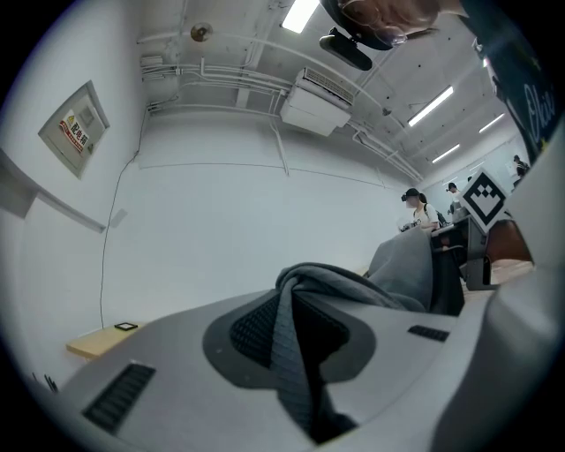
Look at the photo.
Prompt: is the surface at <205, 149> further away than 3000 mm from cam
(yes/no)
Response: no

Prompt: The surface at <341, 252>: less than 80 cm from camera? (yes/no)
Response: no

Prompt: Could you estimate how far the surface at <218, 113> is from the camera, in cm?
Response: ~139.9 cm

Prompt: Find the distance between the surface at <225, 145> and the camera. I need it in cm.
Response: ~135.9 cm

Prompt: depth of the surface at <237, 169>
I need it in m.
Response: ~1.322 m

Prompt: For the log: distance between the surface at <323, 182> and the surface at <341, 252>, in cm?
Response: ~96.9 cm

